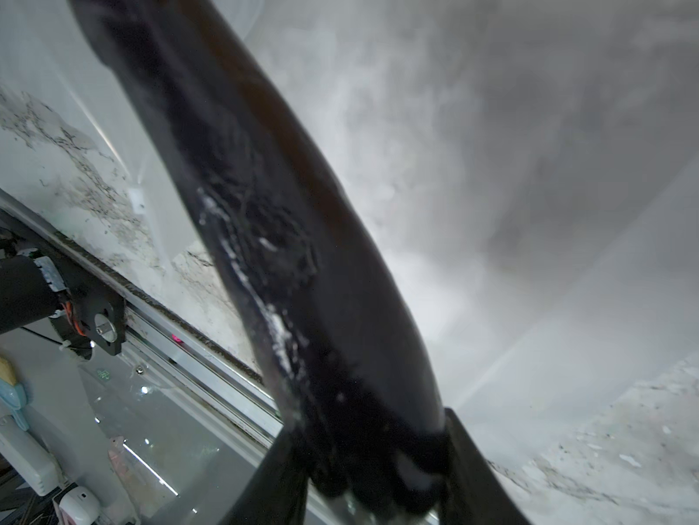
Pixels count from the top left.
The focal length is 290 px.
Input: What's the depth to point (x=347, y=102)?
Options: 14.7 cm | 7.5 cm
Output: 14.7 cm
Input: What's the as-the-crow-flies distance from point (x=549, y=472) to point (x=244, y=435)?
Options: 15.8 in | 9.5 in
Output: 9.5 in
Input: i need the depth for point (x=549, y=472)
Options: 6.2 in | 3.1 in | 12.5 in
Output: 6.2 in
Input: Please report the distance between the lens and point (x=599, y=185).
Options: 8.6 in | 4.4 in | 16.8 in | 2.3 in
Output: 4.4 in
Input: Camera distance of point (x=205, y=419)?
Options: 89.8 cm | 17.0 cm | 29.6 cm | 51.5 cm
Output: 29.6 cm
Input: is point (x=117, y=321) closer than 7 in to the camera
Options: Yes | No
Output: No
